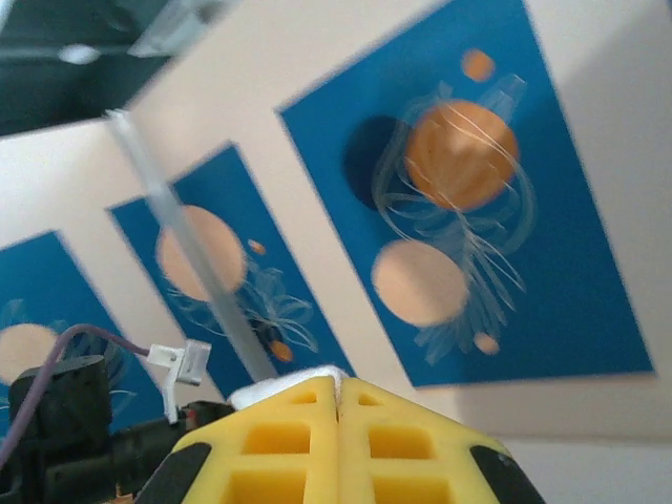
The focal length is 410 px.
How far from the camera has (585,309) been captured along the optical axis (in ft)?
2.027

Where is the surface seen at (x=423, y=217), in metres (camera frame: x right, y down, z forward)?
(0.149, -0.057, 0.686)

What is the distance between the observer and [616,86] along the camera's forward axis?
492 mm

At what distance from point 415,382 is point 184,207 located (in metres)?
0.653

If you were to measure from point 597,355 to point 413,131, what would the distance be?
1.482 ft

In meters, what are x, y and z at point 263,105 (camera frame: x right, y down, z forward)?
(-0.129, -0.267, 0.750)

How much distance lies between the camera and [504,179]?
0.599 metres

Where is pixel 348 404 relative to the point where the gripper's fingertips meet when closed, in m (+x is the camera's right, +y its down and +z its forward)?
(0.001, -0.005, -0.016)

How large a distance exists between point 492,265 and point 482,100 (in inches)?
10.00

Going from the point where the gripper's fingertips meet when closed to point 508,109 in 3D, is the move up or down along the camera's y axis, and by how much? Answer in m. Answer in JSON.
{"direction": "up", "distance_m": 0.228}

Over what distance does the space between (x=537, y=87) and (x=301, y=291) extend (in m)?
0.578

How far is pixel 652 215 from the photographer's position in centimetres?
52.8

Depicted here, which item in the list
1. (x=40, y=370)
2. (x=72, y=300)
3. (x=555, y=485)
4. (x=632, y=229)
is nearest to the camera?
(x=40, y=370)

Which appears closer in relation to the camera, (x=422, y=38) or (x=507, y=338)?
(x=422, y=38)

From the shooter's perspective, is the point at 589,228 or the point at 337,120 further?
the point at 337,120

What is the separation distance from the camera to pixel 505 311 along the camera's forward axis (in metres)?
0.683

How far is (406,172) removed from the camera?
668 mm

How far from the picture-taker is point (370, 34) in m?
0.608

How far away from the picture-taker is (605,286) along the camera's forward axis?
0.591 metres

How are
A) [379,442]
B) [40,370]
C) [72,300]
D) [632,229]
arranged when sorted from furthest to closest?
1. [72,300]
2. [632,229]
3. [40,370]
4. [379,442]

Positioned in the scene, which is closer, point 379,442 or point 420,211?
point 379,442

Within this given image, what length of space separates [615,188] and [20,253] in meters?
0.962

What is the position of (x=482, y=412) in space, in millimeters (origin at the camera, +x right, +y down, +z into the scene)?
(287, 309, 793)

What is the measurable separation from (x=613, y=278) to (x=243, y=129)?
67.0 centimetres

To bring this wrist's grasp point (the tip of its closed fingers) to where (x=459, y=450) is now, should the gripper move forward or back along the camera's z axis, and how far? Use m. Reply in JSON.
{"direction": "back", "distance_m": 0.032}

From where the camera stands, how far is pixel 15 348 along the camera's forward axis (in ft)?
2.311

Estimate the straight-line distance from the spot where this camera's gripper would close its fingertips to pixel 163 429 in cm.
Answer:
35.0
